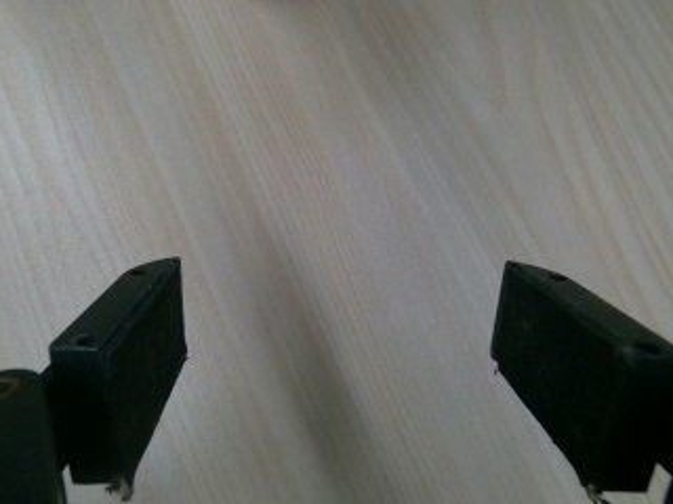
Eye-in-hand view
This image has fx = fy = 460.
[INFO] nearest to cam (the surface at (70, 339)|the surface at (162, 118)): surface at (70, 339)
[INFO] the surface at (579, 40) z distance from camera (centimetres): 19.4
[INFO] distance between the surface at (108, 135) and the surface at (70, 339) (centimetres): 12.1
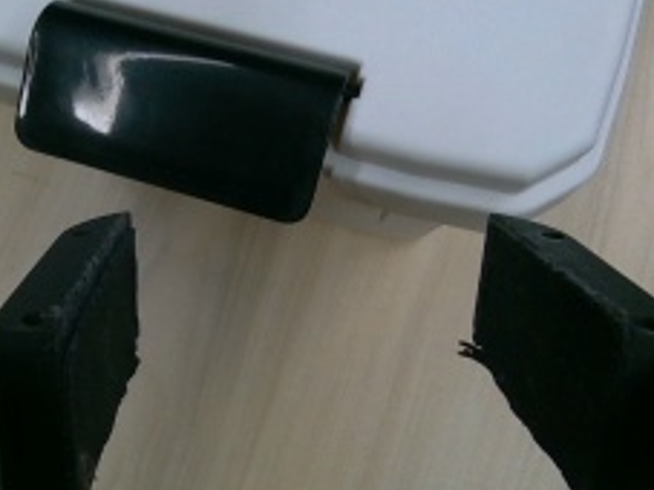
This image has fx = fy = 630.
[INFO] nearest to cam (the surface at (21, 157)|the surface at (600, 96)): surface at (600, 96)
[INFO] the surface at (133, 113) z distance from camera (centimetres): 12.6
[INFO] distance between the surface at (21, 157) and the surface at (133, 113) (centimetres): 18.2
